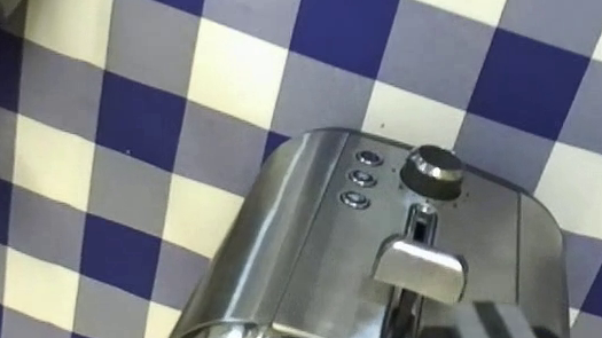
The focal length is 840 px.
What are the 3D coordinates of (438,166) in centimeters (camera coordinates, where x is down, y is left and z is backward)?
(-0.1, -5.7, -35.1)

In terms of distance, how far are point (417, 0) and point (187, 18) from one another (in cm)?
10.9

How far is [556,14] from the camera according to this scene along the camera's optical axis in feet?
1.22

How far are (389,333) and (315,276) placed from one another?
3.6 centimetres

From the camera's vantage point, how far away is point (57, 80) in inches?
17.26

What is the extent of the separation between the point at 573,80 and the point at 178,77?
0.19 m

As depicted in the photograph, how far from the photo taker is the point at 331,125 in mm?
414

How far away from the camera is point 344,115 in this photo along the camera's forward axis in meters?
0.41

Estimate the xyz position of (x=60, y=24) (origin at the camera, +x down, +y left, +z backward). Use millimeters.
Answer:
(-70, 118, -428)

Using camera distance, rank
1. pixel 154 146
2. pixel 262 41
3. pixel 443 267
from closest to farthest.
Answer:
pixel 443 267, pixel 262 41, pixel 154 146

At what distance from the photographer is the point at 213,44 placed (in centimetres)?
41.3

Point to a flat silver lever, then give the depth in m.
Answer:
[420,268], 0.271 m

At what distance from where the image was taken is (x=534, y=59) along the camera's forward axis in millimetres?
380

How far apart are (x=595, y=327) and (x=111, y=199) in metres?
0.26

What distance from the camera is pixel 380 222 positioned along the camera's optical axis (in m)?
0.33

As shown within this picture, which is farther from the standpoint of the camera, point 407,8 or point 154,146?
point 154,146

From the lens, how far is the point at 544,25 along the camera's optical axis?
37.4 centimetres

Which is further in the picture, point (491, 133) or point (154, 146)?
point (154, 146)
